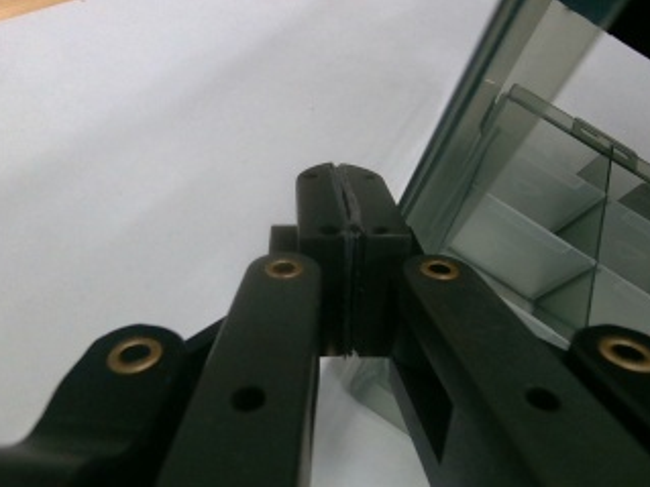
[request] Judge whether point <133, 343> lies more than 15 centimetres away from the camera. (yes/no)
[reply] No.
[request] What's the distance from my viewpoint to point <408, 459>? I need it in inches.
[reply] 6.5 inches.
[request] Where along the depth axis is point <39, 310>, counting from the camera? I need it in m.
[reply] 0.155 metres.
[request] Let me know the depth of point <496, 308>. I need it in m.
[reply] 0.071 metres.
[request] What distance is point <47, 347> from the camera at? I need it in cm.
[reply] 14.9 centimetres.
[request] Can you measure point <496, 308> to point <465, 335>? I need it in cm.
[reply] 1.0 centimetres.
